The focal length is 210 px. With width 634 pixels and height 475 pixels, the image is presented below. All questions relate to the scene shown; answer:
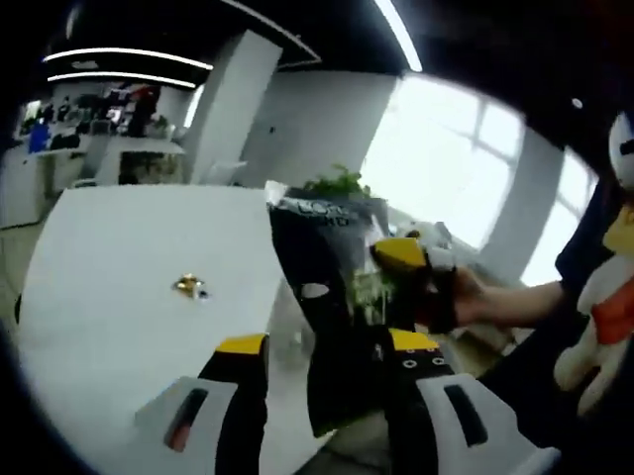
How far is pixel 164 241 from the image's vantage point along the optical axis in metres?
0.492

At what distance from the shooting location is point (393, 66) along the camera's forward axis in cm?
207.8

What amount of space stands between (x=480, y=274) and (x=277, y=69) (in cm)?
462.6

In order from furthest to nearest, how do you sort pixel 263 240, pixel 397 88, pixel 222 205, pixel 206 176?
1. pixel 397 88
2. pixel 206 176
3. pixel 222 205
4. pixel 263 240

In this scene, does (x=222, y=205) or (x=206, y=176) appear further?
(x=206, y=176)

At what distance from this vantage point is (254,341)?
9.2cm

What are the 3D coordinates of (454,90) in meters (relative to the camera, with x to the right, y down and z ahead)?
(1.640, -1.815, 1.741)

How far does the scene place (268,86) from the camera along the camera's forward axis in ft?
10.293

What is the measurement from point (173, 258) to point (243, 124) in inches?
111.34

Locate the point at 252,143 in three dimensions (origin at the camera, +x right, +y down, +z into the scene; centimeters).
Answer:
(-127.3, -170.0, 344.1)

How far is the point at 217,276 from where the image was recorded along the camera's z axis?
479 mm

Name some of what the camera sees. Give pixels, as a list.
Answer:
- white table (119,297)

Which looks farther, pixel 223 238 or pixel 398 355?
pixel 223 238

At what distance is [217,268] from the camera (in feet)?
1.648

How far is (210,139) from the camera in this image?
7.628 feet

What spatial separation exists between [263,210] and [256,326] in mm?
735

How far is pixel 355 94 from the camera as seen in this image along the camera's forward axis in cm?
245.2

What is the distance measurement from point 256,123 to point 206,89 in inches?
51.93
